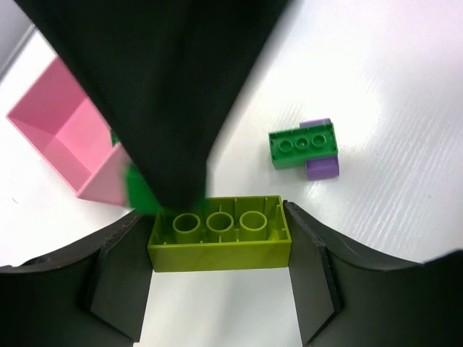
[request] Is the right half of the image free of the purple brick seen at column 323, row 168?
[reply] no
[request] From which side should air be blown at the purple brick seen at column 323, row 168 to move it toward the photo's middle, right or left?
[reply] right
